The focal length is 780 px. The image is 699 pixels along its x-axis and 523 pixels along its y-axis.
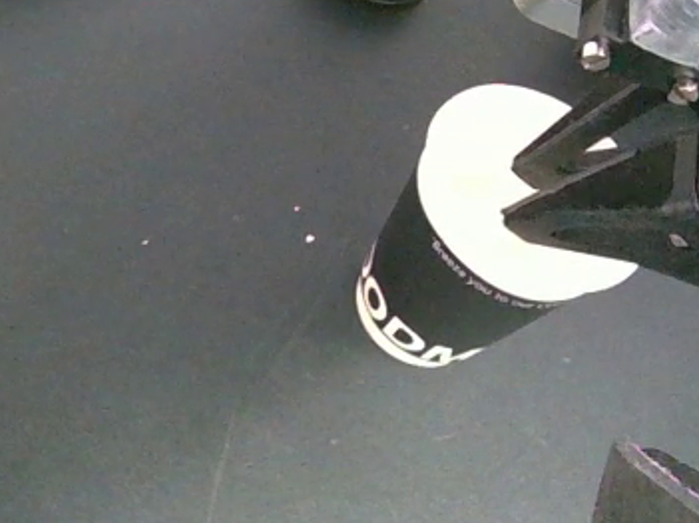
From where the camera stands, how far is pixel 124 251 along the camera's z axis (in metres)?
0.340

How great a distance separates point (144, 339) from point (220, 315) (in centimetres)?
3.6

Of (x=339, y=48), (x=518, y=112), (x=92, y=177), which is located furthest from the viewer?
(x=339, y=48)

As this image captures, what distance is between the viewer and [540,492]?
1.175ft

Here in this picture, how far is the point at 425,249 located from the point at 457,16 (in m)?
0.259

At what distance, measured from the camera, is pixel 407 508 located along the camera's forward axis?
332 millimetres

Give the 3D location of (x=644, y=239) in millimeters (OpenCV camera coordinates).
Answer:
(79, -6, 225)

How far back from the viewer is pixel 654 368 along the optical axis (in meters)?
0.415

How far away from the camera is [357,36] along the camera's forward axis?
0.461 metres

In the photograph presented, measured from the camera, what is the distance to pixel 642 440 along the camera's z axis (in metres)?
0.391

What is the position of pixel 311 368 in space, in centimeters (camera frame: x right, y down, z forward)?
(-1.7, 4.7, 34.6)

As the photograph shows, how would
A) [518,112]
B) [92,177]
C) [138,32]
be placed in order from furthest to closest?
[138,32] > [92,177] > [518,112]

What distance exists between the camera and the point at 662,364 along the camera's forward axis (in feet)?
1.374

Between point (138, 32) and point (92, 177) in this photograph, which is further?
point (138, 32)

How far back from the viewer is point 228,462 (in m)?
0.313

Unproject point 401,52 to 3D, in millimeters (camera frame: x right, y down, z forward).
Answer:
(30, -124, 467)

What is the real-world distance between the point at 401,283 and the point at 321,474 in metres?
0.084

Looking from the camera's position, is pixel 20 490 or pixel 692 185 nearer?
pixel 692 185

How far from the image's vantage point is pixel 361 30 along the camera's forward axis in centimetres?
46.6

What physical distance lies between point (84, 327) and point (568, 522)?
0.223 meters

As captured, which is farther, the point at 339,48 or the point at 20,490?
the point at 339,48

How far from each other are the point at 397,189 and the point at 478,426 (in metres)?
0.126

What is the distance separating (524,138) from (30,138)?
22.0cm
